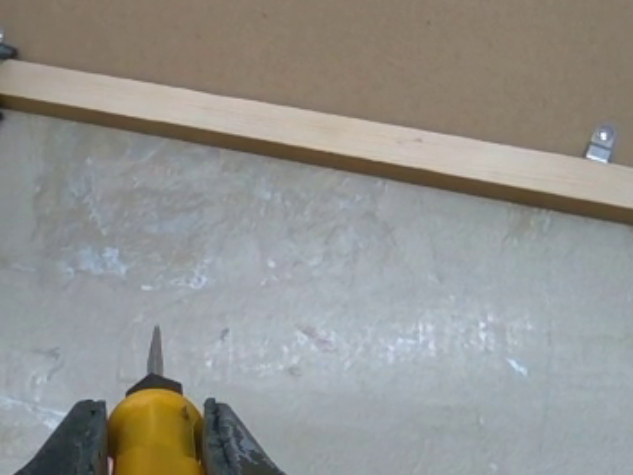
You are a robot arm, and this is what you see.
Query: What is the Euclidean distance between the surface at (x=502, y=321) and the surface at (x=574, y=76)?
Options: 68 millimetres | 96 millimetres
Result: 96 millimetres
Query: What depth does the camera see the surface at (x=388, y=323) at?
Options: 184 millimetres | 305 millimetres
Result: 305 millimetres
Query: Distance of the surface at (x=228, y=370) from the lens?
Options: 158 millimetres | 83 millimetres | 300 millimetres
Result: 300 millimetres
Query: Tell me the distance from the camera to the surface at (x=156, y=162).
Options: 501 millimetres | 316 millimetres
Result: 316 millimetres
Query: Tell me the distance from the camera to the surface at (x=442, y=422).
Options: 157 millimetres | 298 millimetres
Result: 298 millimetres
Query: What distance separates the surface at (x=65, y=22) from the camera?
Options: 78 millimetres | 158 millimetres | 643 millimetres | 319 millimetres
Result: 319 millimetres
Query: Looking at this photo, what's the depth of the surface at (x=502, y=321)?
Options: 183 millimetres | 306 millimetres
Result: 306 millimetres
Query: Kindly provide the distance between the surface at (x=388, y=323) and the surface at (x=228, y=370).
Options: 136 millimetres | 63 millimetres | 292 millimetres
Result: 63 millimetres
